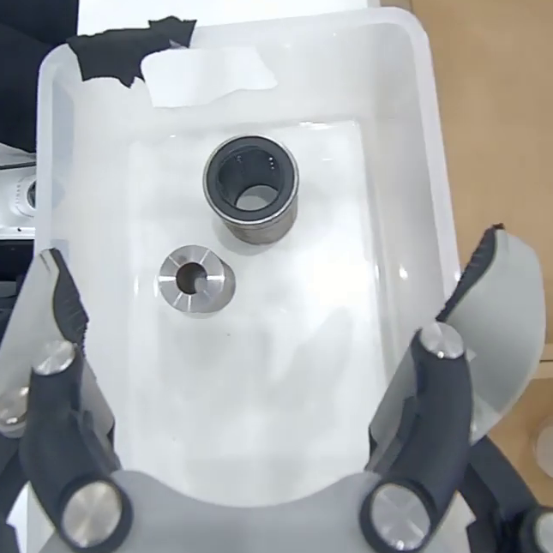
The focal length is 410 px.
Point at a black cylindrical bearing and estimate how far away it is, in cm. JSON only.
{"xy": [249, 179], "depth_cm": 27.0}
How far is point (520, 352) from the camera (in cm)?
8.5
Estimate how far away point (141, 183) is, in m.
0.294
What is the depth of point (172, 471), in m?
0.258
